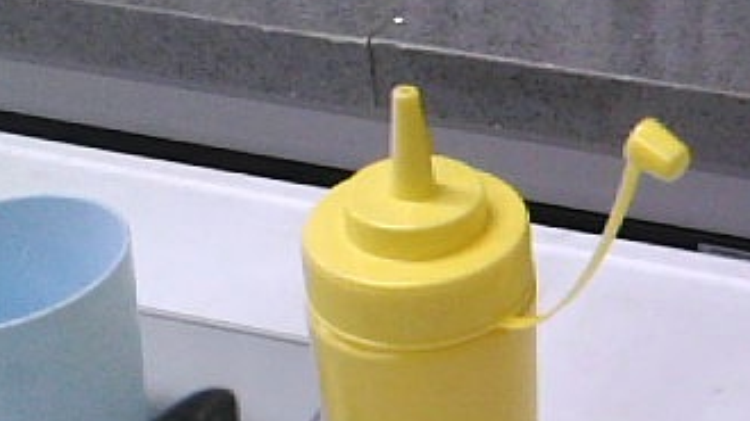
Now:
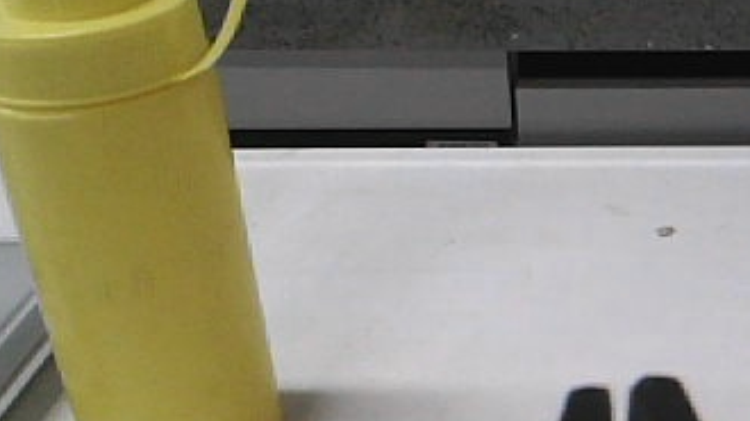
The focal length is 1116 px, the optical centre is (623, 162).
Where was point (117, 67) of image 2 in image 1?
[448, 318]
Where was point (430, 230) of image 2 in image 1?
[698, 369]
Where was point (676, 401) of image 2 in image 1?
on the gripper
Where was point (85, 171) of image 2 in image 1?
[401, 410]
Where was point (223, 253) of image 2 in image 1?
out of view
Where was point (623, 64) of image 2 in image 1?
out of view
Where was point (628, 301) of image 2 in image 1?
out of view
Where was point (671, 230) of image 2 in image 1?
out of view
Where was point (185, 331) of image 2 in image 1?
out of view
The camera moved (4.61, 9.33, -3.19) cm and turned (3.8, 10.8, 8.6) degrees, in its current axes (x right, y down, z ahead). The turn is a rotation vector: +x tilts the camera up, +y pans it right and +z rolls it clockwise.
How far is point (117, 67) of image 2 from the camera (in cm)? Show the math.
In image 1: (448, 318)
Lens distortion: small
Corrected for the turn = (448, 318) rotated by (-3.8, -10.8, -8.6) degrees = (253, 446)
Shift in y = 446 - 67 = 379 px
Pixels from centre = 446 - 162 = 284 px
Depth = (focal length · move down - pixels from centre · move ahead) / shift = (1116 · 9.33 - 284 · (-3.19)) / 379 = (10412.28 - (-905.96)) / 379 = 11318.24 / 379 = 29.9 cm
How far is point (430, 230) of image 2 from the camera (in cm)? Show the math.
In image 1: (698, 369)
Lens distortion: small
Corrected for the turn = (698, 369) rotated by (-3.8, -10.8, -8.6) degrees = (524, 449)
Shift in y = 449 - 230 = 219 px
Pixels from centre = 449 - 162 = 287 px
Depth = (focal length · move down - pixels from centre · move ahead) / shift = (1116 · 9.33 - 287 · (-3.19)) / 219 = (10412.28 - (-915.53)) / 219 = 11327.81 / 219 = 51.7 cm
